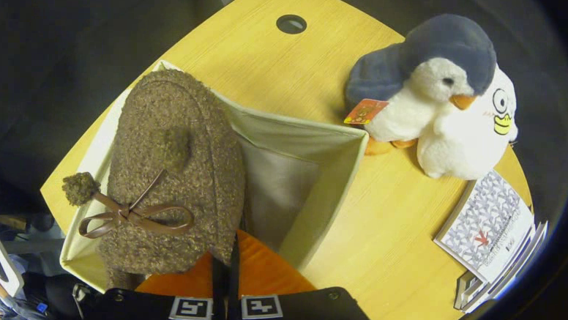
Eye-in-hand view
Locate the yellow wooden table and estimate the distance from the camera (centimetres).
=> (380, 247), 32 centimeters
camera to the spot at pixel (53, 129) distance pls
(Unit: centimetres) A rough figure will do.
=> 55
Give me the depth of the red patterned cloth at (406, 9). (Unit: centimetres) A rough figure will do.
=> not in view
